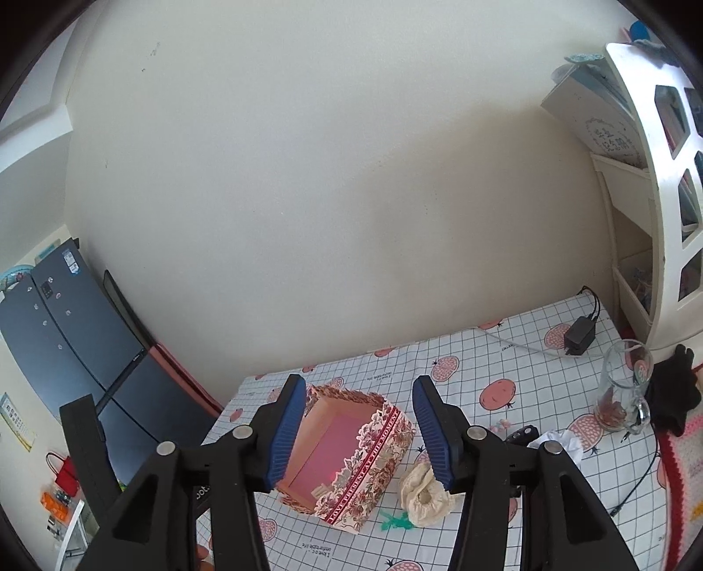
* **far object the spot at pixel (390,214) vs the spot at pixel (511,193):** the spot at pixel (390,214)
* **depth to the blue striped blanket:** not visible
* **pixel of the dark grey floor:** not found
* **black power adapter position in the image:** (579,336)
